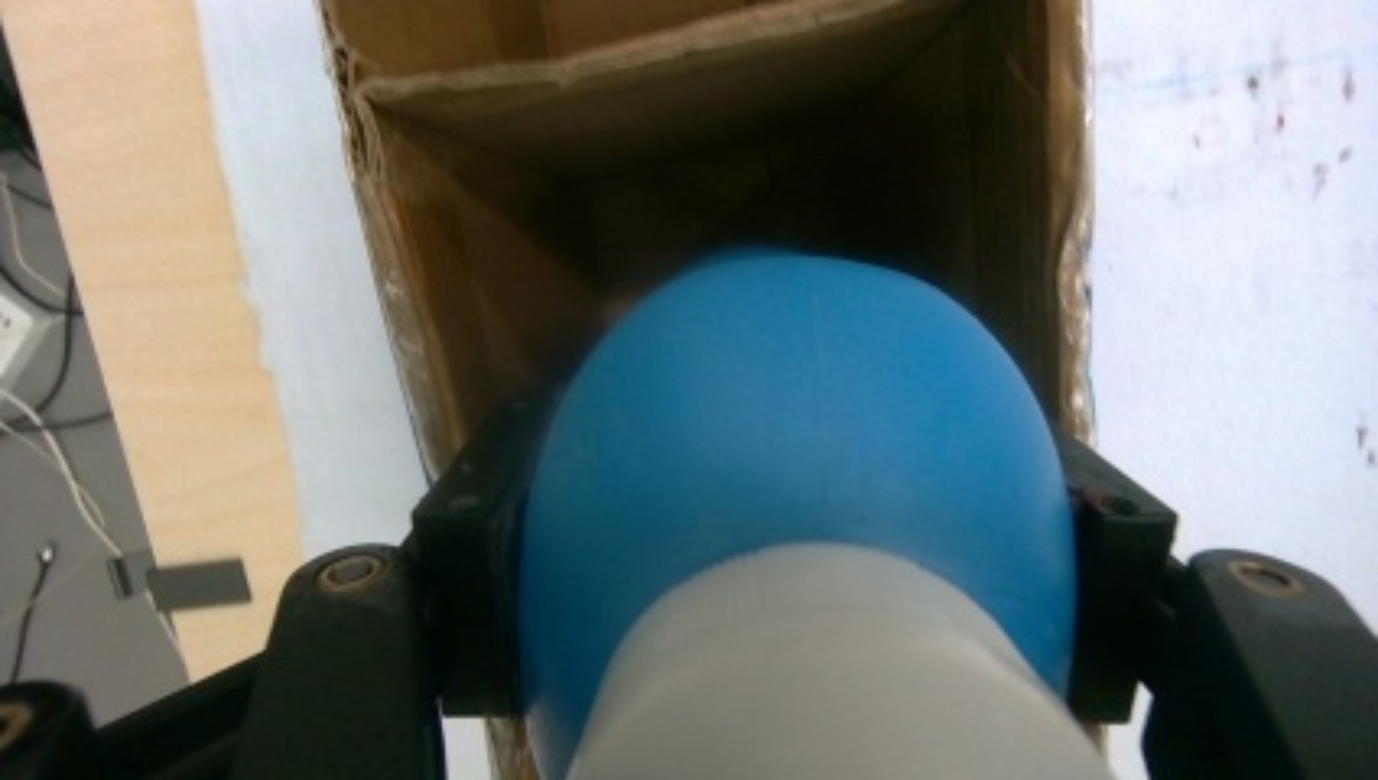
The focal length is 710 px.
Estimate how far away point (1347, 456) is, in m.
0.26
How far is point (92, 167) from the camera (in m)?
0.28
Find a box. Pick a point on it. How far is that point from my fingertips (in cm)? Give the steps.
Where the fingertips would meet: pixel (749, 438), depth ≈ 11.4 cm
Box: pixel (859, 141), depth ≈ 21.3 cm
Ahead = object depth − fingertip depth = 21.3 − 11.4 = 9.9 cm
Right of the fingertips ≈ 4.2 cm
Down from the fingertips ≈ -8.3 cm
Straight-line distance = √(ahead² + right² + down²) = √(9.9² + 4.2² + (-8.3)²) = 13.6 cm
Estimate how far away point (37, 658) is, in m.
1.06
